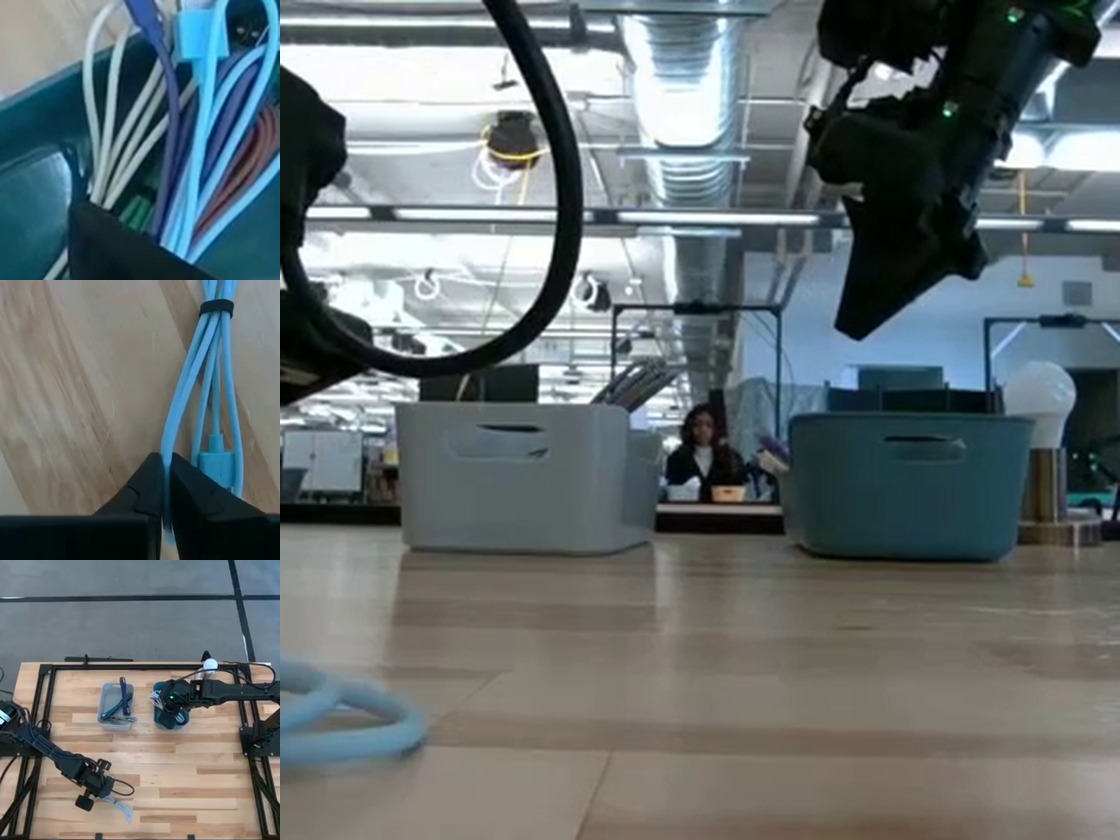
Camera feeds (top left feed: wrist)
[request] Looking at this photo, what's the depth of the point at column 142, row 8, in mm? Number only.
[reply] 188
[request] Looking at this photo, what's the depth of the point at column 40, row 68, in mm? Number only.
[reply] 249
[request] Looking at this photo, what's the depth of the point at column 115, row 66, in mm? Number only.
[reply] 197
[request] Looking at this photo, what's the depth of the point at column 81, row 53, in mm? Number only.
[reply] 254
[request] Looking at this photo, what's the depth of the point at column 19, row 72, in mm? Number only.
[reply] 246
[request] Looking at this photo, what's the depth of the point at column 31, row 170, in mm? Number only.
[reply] 236
